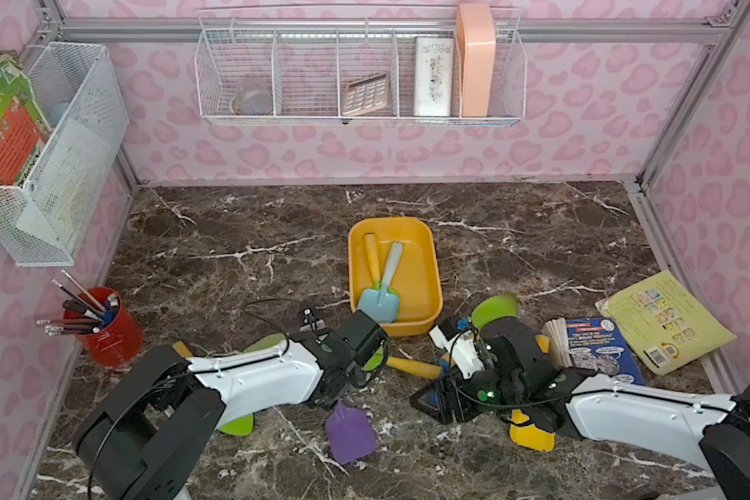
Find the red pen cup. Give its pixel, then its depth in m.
(111, 334), 0.883 m
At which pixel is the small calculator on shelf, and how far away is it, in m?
(367, 96), 0.960 m
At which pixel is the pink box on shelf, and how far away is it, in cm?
(476, 38), 82.7 cm
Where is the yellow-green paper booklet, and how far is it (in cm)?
(656, 316), 100.5 cm
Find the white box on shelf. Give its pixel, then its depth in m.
(434, 55), 0.936 m
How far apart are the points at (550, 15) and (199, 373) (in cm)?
86.0
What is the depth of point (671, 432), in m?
0.51
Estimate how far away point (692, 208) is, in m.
1.13
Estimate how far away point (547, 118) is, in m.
1.15
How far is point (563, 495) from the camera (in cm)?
81.3
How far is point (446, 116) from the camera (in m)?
0.95
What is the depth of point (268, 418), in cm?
89.1
